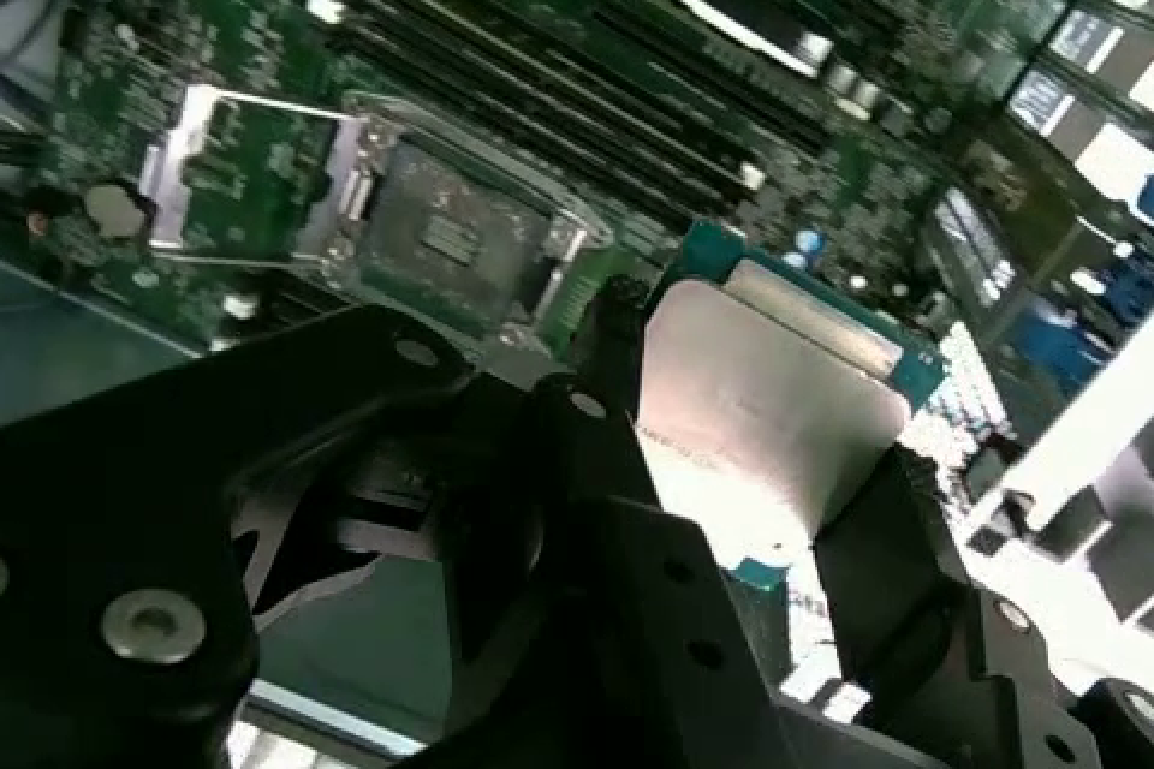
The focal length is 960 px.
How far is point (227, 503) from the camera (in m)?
0.076
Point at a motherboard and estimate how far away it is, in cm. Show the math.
Position in the image: (450, 114)
Edge pixels: (49, 132), (950, 132)
Size in pixels = 950 - 49 = 901 px
True size ~ 31.7 cm
Depth = focal length * true size / size in pixels = 960 * 31.7 / 901 = 33.8 cm
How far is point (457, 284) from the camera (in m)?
0.358
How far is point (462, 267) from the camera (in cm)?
35.4
